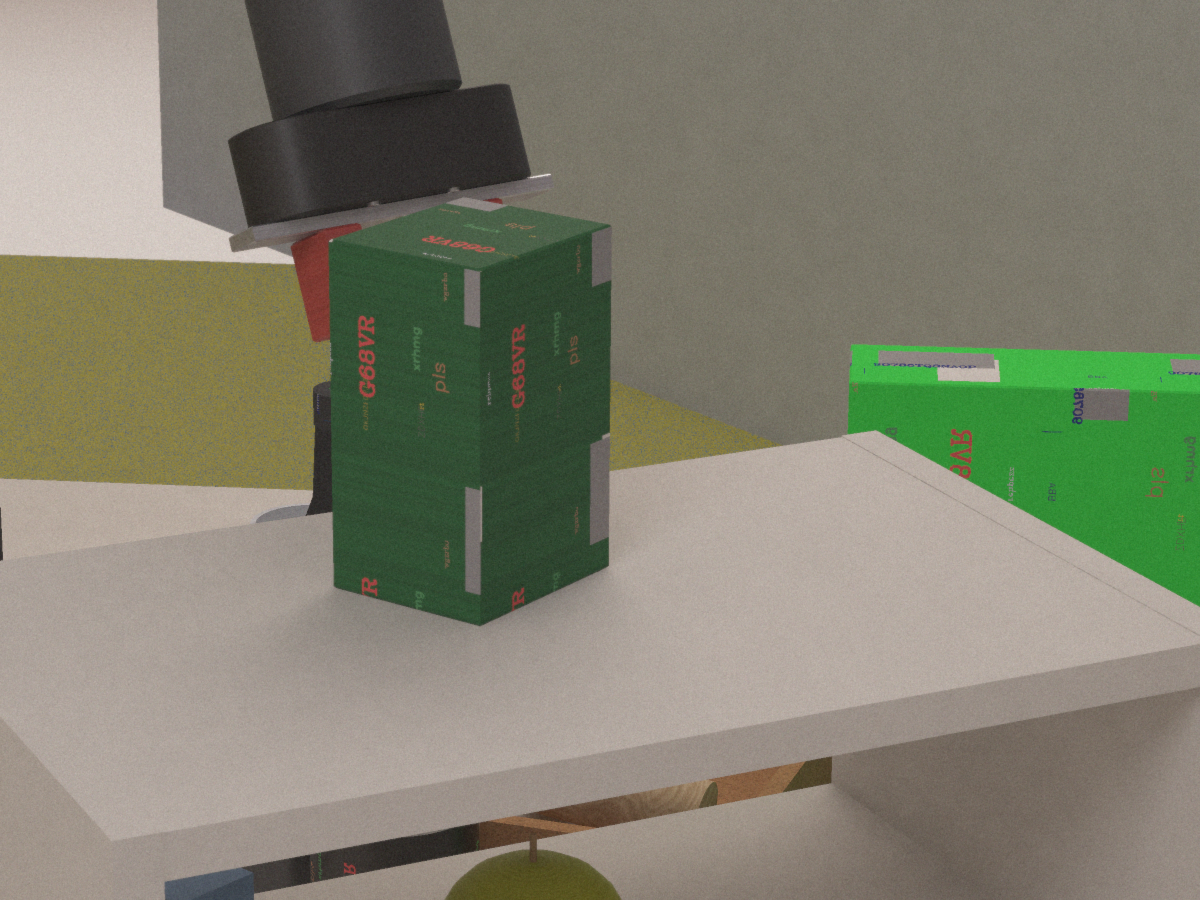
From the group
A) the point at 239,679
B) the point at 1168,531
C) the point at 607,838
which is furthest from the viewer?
the point at 1168,531

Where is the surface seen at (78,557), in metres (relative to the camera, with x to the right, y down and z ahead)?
(-0.184, 0.038, 1.322)

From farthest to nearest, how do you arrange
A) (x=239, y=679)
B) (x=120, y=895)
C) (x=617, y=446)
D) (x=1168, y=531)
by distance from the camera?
(x=617, y=446), (x=1168, y=531), (x=239, y=679), (x=120, y=895)

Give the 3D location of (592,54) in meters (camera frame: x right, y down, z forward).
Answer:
(-0.011, -0.603, 5.704)

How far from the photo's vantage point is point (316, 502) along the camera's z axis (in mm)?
1790

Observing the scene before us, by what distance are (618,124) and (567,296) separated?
14.575ft

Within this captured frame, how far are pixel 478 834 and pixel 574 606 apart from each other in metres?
0.369

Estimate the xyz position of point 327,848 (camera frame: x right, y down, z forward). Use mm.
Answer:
(-82, 119, 1121)

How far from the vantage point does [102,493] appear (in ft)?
7.719

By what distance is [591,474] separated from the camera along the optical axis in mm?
1296

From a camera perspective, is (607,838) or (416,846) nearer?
(607,838)

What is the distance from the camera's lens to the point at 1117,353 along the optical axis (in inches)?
63.11

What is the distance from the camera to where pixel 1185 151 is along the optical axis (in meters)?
4.744

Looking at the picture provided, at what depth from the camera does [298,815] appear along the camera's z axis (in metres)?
1.113

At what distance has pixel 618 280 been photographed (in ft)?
18.886

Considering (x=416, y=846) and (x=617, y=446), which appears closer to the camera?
(x=416, y=846)

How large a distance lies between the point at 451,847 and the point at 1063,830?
0.345 m

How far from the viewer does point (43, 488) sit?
7.746 ft

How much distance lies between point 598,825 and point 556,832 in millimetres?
39

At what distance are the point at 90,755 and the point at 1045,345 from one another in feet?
12.953

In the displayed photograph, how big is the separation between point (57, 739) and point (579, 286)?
9.54 inches

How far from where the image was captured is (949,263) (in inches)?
202.39

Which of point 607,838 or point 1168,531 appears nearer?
point 607,838
